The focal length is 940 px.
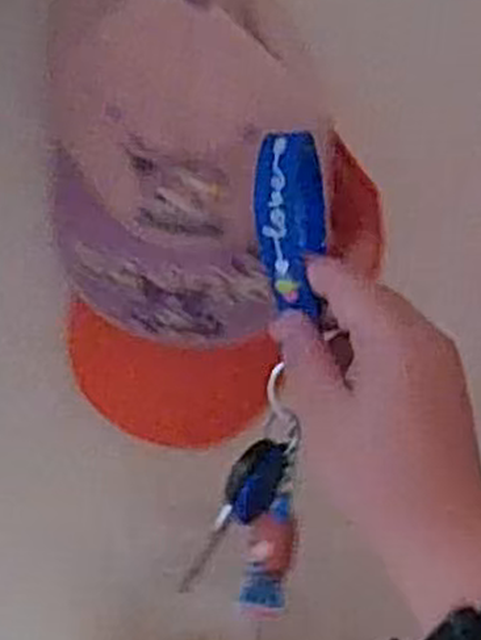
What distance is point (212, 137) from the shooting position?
1.450 feet

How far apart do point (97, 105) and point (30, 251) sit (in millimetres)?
136

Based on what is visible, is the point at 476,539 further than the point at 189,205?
No

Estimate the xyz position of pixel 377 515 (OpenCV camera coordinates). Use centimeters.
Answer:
(5.2, 7.4, 36.2)

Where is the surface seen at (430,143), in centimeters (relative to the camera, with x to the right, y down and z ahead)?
(12.4, -11.5, 60.7)

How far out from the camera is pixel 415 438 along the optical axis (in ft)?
1.16

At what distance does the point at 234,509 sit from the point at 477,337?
28.2 centimetres

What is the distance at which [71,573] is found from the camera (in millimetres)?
609

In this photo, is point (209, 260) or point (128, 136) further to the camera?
point (209, 260)

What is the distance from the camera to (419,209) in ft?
2.02

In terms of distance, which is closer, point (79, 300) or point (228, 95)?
point (228, 95)

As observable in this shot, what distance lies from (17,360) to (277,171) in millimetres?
263

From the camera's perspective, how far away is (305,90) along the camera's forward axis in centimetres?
45.4

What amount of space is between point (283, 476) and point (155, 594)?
0.706 feet

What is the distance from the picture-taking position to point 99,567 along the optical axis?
0.60 meters

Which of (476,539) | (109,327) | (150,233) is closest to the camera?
(476,539)

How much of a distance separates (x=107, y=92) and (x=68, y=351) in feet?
0.60

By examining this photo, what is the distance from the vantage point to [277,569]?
408mm

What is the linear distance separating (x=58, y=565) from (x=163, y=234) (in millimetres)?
242

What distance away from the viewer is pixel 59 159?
0.50 metres

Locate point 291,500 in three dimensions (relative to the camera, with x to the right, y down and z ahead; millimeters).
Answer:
(22, 78, 413)

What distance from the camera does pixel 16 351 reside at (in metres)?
0.59

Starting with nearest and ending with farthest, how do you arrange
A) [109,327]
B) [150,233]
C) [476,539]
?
[476,539]
[150,233]
[109,327]
